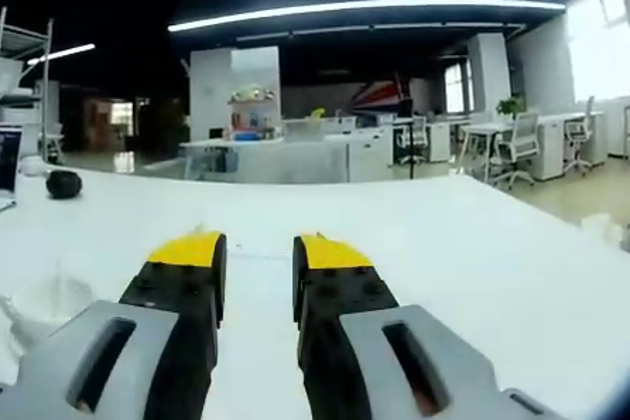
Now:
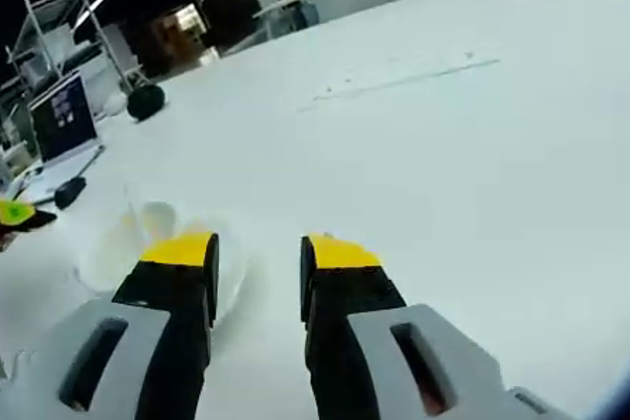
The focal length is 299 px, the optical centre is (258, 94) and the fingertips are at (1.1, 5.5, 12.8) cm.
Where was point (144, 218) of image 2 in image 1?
[66, 291]
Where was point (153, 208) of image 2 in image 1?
[75, 285]
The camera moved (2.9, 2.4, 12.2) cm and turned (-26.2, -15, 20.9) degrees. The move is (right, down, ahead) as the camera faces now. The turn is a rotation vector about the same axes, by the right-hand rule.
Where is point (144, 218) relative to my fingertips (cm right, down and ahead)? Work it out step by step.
In image 1: (66, 291)
Lens distortion: too large to triangulate
Estimated depth ≈ 22.7 cm
Right of the camera ≈ -9.7 cm
Down from the camera ≈ 10.6 cm
Offset = (right, down, depth) - fingertips = (-9.7, 10.6, 22.7) - (1.1, 5.5, 12.8) = (-10.8, 5.1, 9.9) cm
Between the fingers? no
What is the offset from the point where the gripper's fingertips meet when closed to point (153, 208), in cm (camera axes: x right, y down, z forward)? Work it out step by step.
In image 1: (75, 285)
Lens distortion: too large to triangulate
Estimated depth ≈ 22.9 cm
Right of the camera ≈ -8.9 cm
Down from the camera ≈ 9.6 cm
Offset = (right, down, depth) - fingertips = (-8.9, 9.6, 22.9) - (1.1, 5.5, 12.8) = (-10.0, 4.1, 10.1) cm
Between the fingers? no
